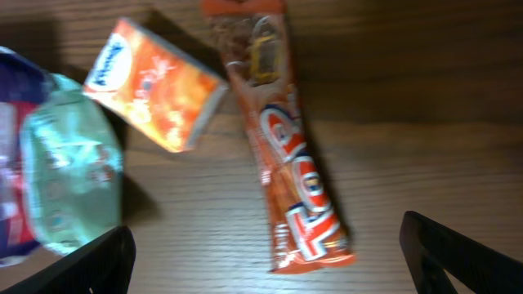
At a 2.4 centimeters opening, is the orange foil-wrapped snack bar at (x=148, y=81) too wide for the gripper fingers? Reply YES or NO.
YES.
Assuming the mint-green packet stays put, should the orange foil-wrapped snack bar be carried down or up in the picture to reach it?
down
Horizontally speaking, does the mint-green packet need to move left or right to be in the middle of the image?
right
